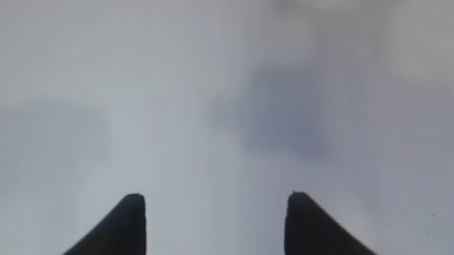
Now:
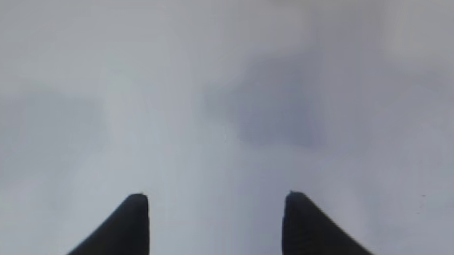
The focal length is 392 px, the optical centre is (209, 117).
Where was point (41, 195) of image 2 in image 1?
[50, 213]
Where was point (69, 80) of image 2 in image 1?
[79, 100]
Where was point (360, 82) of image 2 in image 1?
[365, 102]
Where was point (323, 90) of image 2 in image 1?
[329, 110]
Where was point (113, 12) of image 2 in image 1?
[123, 34]
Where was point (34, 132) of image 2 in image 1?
[45, 150]
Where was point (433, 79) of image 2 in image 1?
[439, 99]
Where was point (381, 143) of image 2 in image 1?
[388, 162]
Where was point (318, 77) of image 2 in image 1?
[324, 96]
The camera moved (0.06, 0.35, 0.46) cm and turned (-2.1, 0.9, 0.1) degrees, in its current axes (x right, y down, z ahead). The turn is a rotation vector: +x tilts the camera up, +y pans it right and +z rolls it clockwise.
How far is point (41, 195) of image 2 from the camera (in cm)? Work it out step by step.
Match in image 1: (50, 213)
Lens distortion: small
Corrected for the turn = (50, 213) rotated by (2.1, -0.9, -0.1) degrees = (44, 199)
Disparity in y = 199 - 195 = 4 px, too small to triangulate
Depth ≈ 27.0 cm
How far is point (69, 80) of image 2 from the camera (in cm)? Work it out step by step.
Match in image 1: (79, 100)
Lens distortion: small
Corrected for the turn = (79, 100) rotated by (2.1, -0.9, -0.1) degrees = (72, 86)
Disparity in y = 86 - 80 = 6 px, too small to triangulate
Depth ≈ 28.1 cm
